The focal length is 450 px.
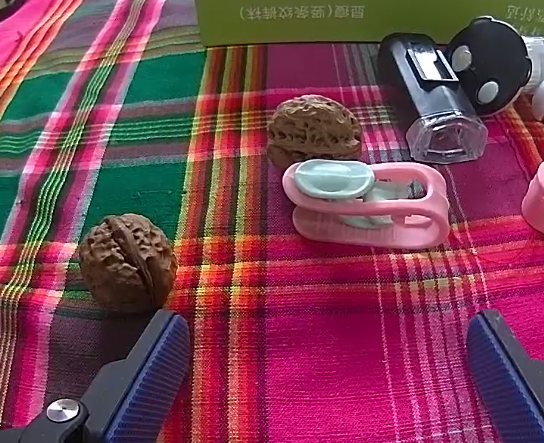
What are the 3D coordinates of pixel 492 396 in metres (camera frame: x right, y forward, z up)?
(0.048, 0.088, -0.040)

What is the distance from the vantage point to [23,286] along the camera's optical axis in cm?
14.0

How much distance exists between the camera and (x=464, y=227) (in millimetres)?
139

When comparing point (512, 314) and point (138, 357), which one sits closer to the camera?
point (138, 357)

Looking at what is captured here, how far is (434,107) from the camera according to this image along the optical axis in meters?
0.15

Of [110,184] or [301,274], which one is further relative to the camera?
[110,184]

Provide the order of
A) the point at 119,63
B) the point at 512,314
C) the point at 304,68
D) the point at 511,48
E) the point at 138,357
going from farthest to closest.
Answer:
1. the point at 119,63
2. the point at 304,68
3. the point at 511,48
4. the point at 512,314
5. the point at 138,357

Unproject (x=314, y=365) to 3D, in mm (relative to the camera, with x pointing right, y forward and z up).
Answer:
(11, 117, -38)

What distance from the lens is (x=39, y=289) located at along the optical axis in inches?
5.47

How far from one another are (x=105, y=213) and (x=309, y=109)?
82mm

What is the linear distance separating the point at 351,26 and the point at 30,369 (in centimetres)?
19.7

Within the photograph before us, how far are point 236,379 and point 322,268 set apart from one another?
0.137 ft

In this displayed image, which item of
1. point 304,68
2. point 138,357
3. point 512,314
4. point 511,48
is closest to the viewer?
point 138,357

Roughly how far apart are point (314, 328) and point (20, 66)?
237 millimetres

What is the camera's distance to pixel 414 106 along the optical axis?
15.3 cm

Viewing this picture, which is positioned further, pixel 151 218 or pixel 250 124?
pixel 250 124

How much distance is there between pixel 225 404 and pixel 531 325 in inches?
3.52

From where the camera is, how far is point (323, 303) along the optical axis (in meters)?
0.13

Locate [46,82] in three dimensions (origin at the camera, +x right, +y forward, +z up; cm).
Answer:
(-12.7, 22.0, 7.4)

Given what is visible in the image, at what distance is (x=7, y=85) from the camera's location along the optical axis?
0.23 meters

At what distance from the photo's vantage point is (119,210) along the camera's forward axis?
159mm

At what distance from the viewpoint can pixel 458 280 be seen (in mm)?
127

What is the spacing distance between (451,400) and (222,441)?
6.0 cm
